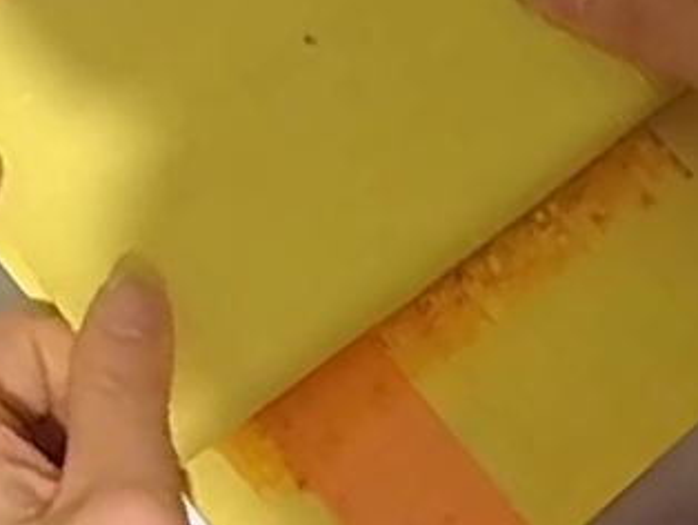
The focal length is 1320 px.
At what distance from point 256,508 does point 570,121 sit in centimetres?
11.1

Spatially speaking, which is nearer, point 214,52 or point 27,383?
point 27,383

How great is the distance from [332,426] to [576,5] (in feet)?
0.351

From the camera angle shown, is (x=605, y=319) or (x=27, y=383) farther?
(x=605, y=319)

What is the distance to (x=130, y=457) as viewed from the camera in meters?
0.249

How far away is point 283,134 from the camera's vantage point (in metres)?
0.307

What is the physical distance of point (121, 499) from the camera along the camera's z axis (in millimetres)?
243

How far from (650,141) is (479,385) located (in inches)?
2.70

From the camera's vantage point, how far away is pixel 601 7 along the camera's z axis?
277mm

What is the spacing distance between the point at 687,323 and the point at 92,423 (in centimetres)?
13.5

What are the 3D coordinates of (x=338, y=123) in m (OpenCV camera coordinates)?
(-0.002, -0.033, 0.308)

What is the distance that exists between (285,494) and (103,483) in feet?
0.193

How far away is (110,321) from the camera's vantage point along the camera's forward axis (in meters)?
0.271

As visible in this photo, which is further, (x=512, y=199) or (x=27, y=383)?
(x=512, y=199)

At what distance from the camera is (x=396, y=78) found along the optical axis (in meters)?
0.306

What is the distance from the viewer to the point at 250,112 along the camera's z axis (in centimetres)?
30.6

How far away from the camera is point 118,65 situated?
301mm

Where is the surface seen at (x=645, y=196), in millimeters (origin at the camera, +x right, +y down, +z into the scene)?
(68, -15, 301)

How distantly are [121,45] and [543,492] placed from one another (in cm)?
13.8

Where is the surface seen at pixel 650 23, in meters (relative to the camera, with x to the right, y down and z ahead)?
(0.062, -0.049, 0.269)

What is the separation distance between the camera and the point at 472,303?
0.298 meters
